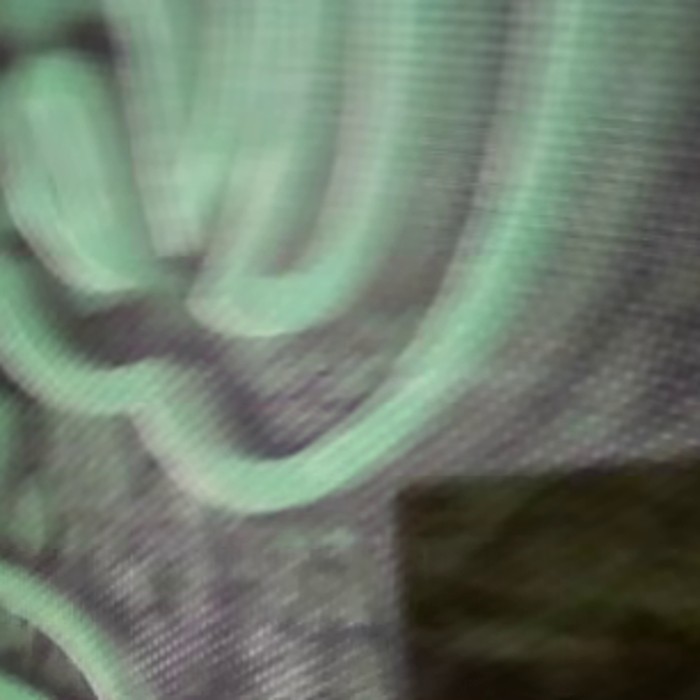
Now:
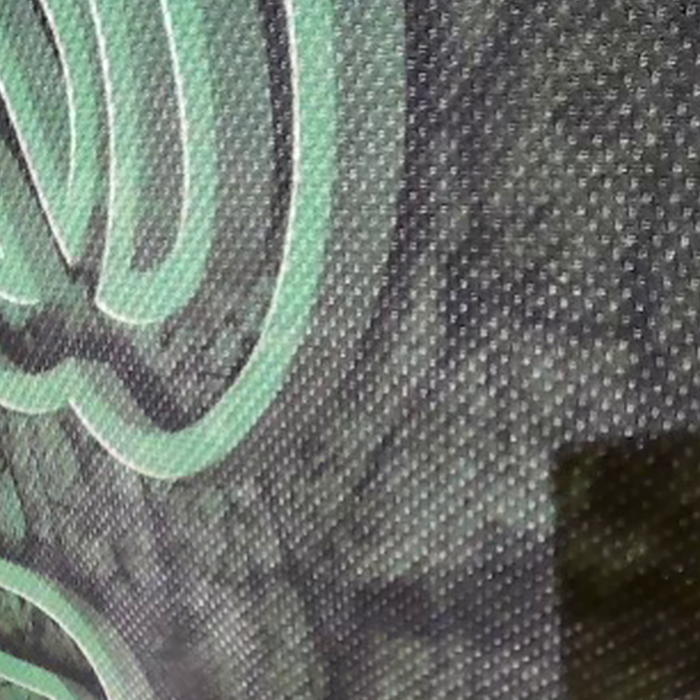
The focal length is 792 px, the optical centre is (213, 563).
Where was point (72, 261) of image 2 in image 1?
[166, 252]
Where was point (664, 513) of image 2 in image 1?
out of view
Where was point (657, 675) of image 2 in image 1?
out of view
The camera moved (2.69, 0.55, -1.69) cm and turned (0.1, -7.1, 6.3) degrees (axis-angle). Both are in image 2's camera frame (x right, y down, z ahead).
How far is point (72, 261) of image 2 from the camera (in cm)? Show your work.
Same point in image 1: (166, 252)
Lens distortion: small
Without the rotation = (166, 252) rotated by (-0.1, 7.1, -6.3) degrees = (230, 256)
Shift in x = 230 - 72 = 158 px
Pixels from centre = 230 - 213 = 17 px
Depth = (focal length * move right - pixels from centre * move ahead) / shift = (792 * 2.69 - 17 * (-1.69)) / 158 = (2130.48 - (-28.73)) / 158 = 2159.21 / 158 = 13.7 cm
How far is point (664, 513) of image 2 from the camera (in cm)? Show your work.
Same point in image 1: out of view, so can't triangulate
Depth ≈ 9.6 cm
